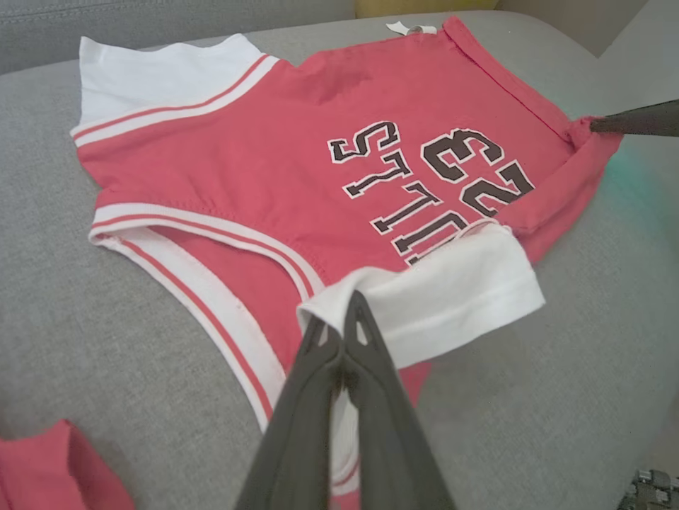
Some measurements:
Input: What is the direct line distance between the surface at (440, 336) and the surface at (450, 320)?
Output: 0.3 inches
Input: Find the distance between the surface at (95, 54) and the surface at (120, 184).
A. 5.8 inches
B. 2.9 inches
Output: A
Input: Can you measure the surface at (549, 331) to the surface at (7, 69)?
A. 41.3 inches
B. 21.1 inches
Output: B
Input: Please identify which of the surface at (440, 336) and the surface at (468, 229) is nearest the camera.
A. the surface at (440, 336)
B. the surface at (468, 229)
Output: A
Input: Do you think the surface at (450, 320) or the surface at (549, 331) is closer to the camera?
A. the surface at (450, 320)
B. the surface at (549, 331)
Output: A
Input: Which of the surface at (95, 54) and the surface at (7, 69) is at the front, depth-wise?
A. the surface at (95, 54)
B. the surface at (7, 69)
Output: A
